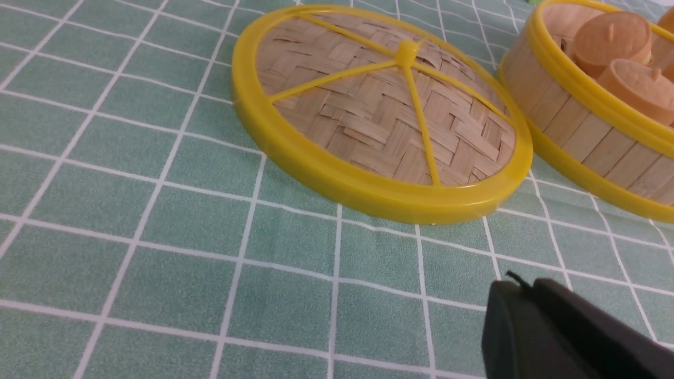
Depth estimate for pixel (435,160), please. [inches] 11.3 inches.
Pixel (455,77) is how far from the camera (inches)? 13.6 inches.
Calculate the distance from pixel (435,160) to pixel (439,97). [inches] 2.2 inches.
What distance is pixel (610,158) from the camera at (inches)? 13.2 inches.
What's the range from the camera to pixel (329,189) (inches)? 10.5 inches.
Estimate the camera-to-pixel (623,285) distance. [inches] 11.7 inches.
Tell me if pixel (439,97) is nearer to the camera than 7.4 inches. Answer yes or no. No.
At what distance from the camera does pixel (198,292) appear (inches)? 8.3 inches.
